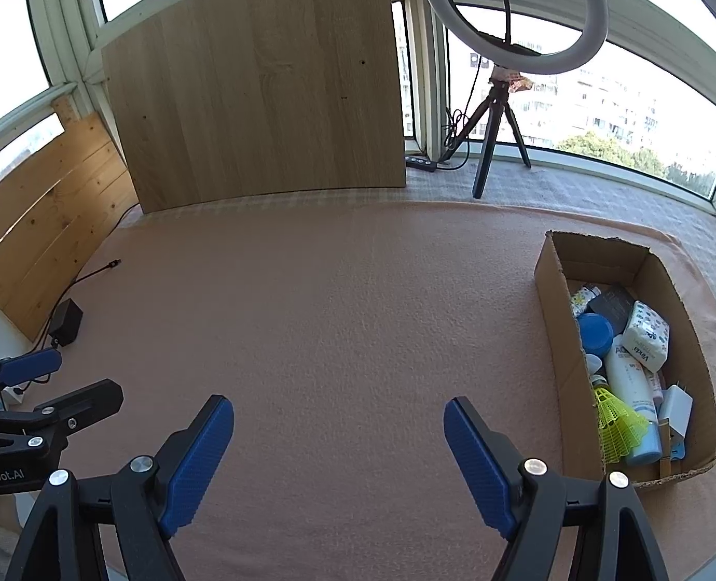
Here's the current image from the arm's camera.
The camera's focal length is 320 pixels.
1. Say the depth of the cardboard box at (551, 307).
10.7 inches
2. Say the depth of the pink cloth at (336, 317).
12.8 inches
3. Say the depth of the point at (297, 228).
17.4 inches
